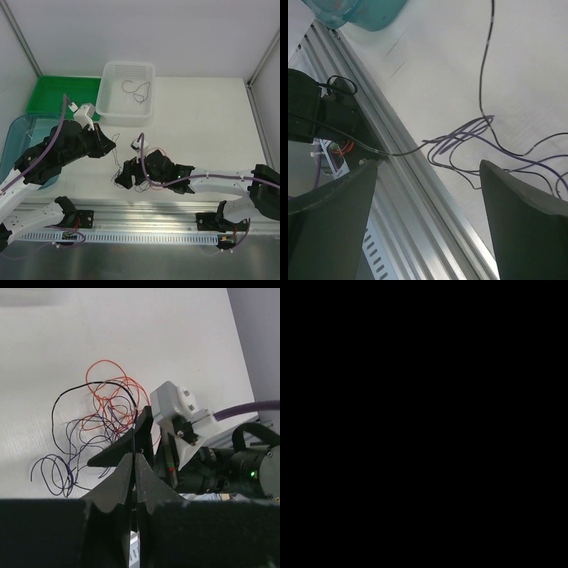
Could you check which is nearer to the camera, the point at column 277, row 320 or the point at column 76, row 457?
The point at column 76, row 457.
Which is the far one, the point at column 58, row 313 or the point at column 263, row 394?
The point at column 263, row 394.
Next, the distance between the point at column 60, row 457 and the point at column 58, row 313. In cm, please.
About 27.0 centimetres.
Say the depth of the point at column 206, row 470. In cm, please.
About 25.9 centimetres.
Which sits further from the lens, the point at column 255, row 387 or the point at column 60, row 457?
The point at column 255, row 387.
